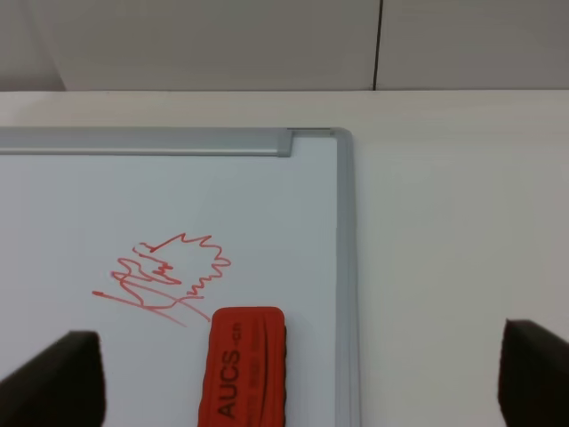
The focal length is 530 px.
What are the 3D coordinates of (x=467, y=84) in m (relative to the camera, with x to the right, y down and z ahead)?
(0.217, -0.156, 0.635)

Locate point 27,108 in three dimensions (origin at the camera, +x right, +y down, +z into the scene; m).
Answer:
(-0.315, -0.133, 0.666)

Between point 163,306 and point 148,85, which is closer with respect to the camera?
point 163,306

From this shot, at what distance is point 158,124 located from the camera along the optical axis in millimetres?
627

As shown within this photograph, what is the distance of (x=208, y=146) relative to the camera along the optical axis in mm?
583

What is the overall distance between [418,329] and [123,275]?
250mm

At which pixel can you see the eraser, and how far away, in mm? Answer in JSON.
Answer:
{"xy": [242, 365], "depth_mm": 373}

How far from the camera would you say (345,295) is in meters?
0.437

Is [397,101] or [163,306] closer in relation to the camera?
[163,306]

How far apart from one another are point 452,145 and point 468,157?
24 millimetres

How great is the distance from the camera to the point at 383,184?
531 millimetres

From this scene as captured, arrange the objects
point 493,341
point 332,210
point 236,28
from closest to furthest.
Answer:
point 493,341 → point 332,210 → point 236,28

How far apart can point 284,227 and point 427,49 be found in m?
0.282

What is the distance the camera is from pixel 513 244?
46.7cm

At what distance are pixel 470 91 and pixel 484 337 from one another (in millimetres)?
338

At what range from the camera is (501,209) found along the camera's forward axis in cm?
49.6

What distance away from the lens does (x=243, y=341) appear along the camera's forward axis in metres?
0.386

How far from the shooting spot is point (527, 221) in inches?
19.08

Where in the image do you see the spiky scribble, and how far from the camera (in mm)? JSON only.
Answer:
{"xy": [170, 271], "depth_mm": 465}
